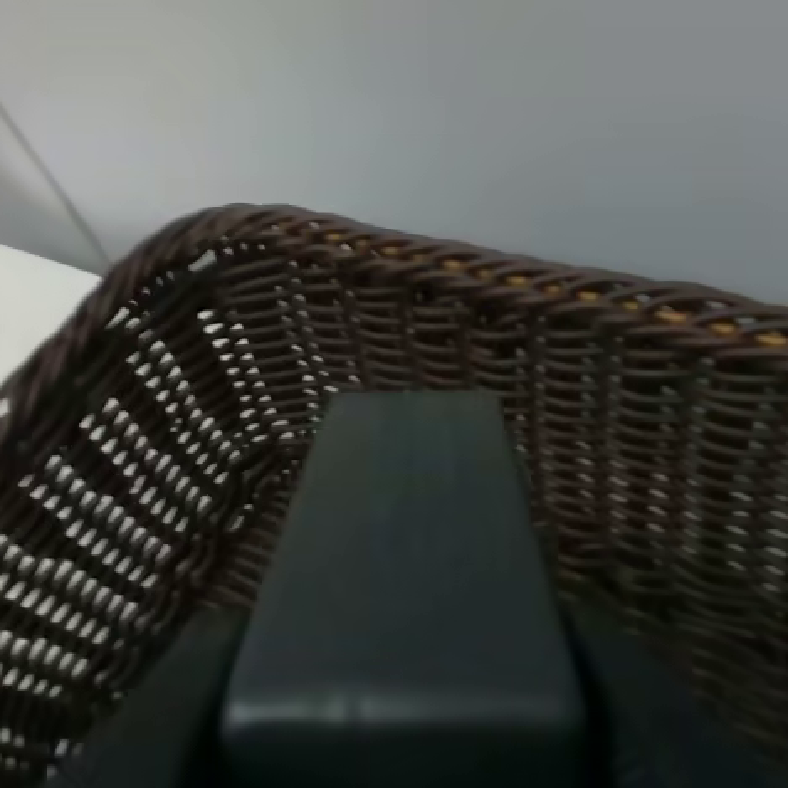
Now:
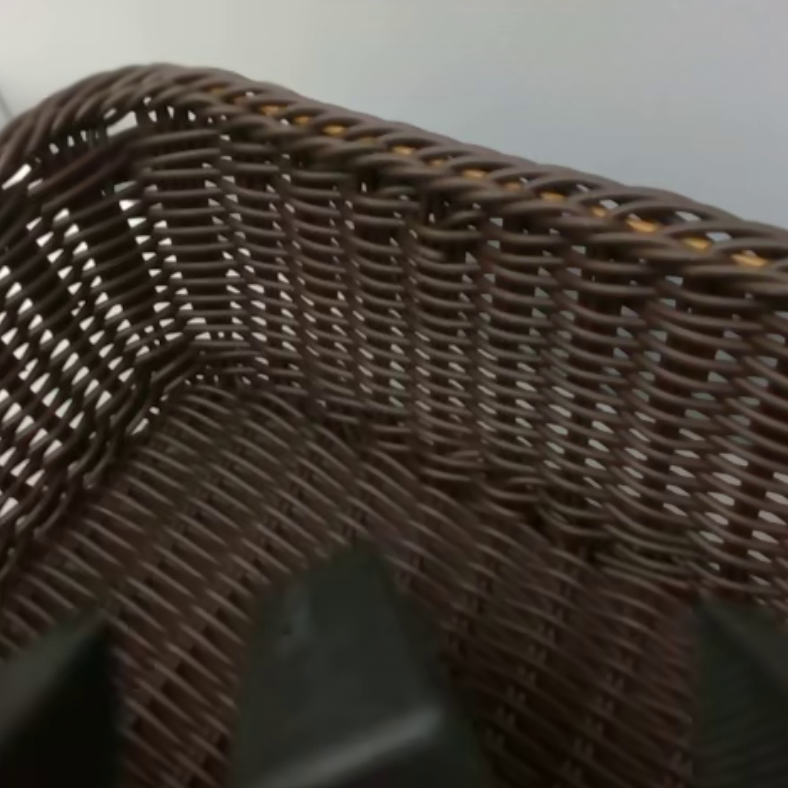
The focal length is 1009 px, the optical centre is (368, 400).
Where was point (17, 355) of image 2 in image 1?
[127, 474]
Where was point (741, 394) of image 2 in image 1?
[781, 458]
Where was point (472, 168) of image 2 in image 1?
[515, 275]
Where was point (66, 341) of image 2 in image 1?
[168, 456]
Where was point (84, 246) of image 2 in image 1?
[178, 370]
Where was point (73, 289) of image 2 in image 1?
[170, 409]
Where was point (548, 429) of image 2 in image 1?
[609, 498]
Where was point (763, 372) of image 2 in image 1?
out of view
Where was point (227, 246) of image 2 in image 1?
[302, 354]
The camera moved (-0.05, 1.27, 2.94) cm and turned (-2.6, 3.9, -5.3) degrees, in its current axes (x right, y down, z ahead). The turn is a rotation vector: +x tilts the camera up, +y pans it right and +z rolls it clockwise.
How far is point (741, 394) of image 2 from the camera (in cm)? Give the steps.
In image 1: (781, 458)
Lens distortion: small
Without the rotation = (781, 458) rotated by (2.6, -3.9, 5.3) degrees = (697, 445)
Disparity in y = 445 − 394 = 51 px
Pixels from centre = 445 − 400 = 45 px
Depth = (focal length × move down − pixels from centre × move ahead) ÷ disparity = (1009 × 1.27 − 45 × 2.94) ÷ 51 = (1281.43 − 132.3) ÷ 51 = 1149.13 ÷ 51 = 22.5 cm
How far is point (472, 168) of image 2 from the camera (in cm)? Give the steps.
In image 1: (515, 275)
Lens distortion: small
Without the rotation = (515, 275) rotated by (2.6, -3.9, 5.3) degrees = (459, 240)
Disparity in y = 240 − 168 = 72 px
Pixels from centre = 240 − 400 = -160 px
Depth = (focal length × move down − pixels from centre × move ahead) ÷ disparity = (1009 × 1.27 − (-160) × 2.94) ÷ 72 = (1281.43 − (-470.4)) ÷ 72 = 1751.83 ÷ 72 = 24.3 cm
